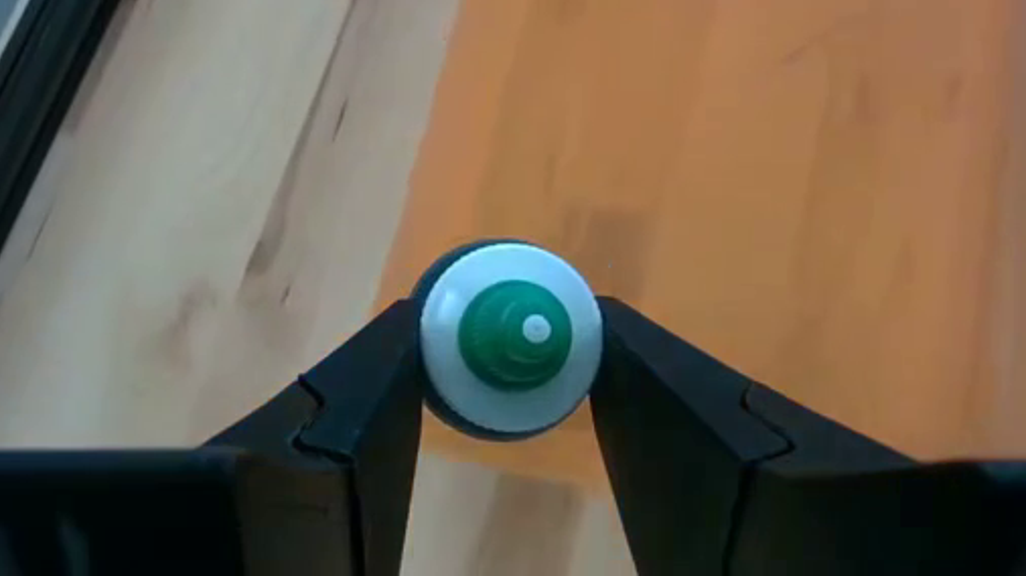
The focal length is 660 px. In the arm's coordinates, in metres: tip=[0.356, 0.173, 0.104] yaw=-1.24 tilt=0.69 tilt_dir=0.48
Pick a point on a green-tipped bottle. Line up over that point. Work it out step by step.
Green-tipped bottle: at (507, 339)
Where the gripper would land: (511, 332)
Offset right in the picture ≈ 0.000 m
Offset up in the picture ≈ -0.005 m
Picture right, in the arm's axes = (cos(yaw), sin(yaw)) = (cos(-1.24), sin(-1.24)) = (0.325, -0.946)
Picture up, in the arm's axes = (-sin(yaw), cos(yaw)) = (0.946, 0.325)
Move = offset right * picture right + offset up * picture up = 0.000 * (0.325, -0.946) + (-0.005) * (0.946, 0.325) = (-0.005, -0.002) m
New position = tip + move = (0.356, 0.173) + (-0.005, -0.002) = (0.351, 0.171) m
Length of the move = sqrt((-0.005)^2 + (-0.002)^2) = 0.005 m
Lined up already (within 0.02 m)? 0.005 < 0.02, so yes
